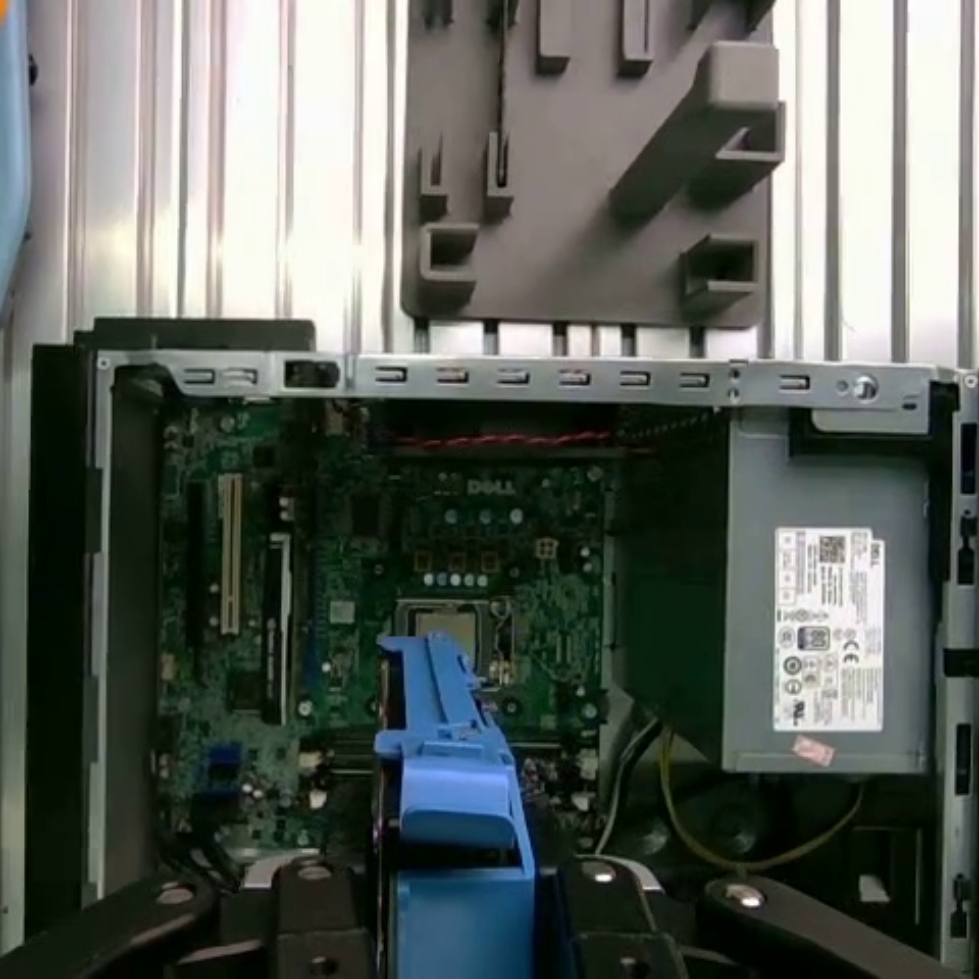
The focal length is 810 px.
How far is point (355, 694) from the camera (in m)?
0.443
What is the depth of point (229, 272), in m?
0.459
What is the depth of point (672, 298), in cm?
45.7
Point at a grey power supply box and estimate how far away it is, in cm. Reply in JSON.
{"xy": [822, 612], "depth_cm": 30.6}
